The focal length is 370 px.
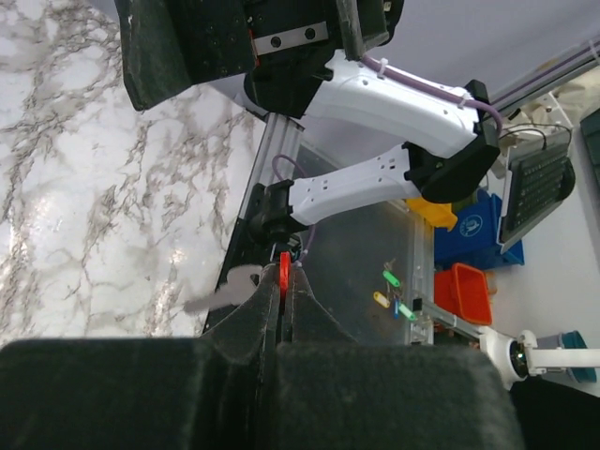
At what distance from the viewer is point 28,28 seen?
56.3 cm

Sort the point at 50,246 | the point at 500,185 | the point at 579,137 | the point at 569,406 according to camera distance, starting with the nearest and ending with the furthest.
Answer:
1. the point at 50,246
2. the point at 569,406
3. the point at 579,137
4. the point at 500,185

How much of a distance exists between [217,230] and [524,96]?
599 mm

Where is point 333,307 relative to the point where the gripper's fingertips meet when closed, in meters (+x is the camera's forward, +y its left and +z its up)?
(0.617, -0.070, -0.143)

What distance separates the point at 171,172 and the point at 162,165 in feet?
0.06

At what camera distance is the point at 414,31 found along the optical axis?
24.45 inches

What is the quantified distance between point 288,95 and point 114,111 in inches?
16.89

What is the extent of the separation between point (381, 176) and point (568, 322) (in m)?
2.08

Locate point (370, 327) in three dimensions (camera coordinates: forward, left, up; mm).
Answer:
(812, -151, -217)

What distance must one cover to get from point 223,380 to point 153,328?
1.816 feet

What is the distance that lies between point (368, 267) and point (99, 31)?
2.337ft

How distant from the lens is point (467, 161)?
1.290 ft

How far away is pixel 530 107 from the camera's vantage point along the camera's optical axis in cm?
128.6

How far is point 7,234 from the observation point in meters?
0.47

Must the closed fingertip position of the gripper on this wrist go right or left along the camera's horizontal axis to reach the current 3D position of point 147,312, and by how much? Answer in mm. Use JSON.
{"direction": "left", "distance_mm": 224}

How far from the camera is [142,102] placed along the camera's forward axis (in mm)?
144

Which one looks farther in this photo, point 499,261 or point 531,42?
point 499,261

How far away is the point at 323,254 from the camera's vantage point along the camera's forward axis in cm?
79.5

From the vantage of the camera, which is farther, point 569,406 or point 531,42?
point 569,406

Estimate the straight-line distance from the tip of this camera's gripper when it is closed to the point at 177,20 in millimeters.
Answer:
151

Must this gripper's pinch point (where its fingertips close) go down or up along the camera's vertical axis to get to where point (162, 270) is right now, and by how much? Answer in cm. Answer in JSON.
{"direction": "down", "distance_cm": 4.6}

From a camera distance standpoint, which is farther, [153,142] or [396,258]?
[396,258]

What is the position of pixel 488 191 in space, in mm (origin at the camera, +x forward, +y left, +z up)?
(2625, -1340, 271)

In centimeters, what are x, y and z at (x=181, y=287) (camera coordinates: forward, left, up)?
(58.5, 19.3, -9.2)

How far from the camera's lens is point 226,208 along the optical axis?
68.3 centimetres

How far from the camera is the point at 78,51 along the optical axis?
60.1cm

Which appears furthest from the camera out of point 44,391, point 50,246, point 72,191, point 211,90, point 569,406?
point 569,406
